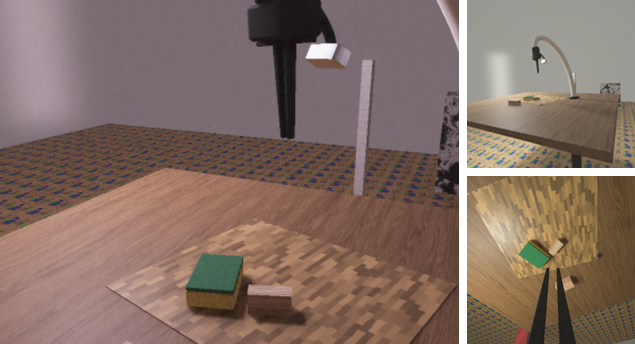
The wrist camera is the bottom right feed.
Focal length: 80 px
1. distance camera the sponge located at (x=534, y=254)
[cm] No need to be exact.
About 31 cm from the camera.
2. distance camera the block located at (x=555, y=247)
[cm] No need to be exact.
About 30 cm from the camera.
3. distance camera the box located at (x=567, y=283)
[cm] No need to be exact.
About 38 cm from the camera.
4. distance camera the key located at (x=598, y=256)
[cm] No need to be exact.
About 35 cm from the camera.
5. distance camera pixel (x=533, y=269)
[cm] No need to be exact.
About 38 cm from the camera.
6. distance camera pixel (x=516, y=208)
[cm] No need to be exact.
About 27 cm from the camera.
